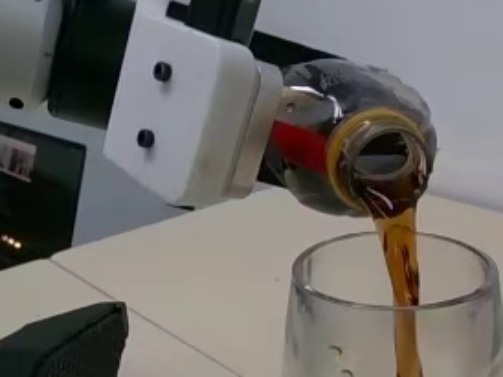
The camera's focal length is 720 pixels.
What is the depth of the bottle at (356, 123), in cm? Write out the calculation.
Real span ≈ 4.7 cm
Edges: (335, 215), (370, 66)
Span in pixels = √((370 − 335)² + (215 − 66)²) = 153 px
Distance = focal length × real span / span in pixels = 720 × 4.7 / 153 = 22.1 cm
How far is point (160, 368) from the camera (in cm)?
48.8
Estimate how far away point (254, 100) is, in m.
0.198
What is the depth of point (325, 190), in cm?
22.3
